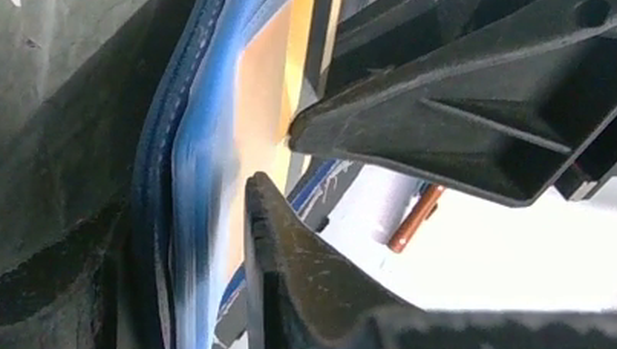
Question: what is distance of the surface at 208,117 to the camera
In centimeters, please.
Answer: That's 12.9 cm.

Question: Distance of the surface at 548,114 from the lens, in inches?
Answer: It's 7.7 in away.

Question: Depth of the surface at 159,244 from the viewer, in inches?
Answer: 4.6 in, roughly.

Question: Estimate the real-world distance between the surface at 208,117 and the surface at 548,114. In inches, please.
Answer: Close to 4.4 in.

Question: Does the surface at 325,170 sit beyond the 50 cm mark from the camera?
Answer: no

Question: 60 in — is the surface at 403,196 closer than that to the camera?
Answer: yes

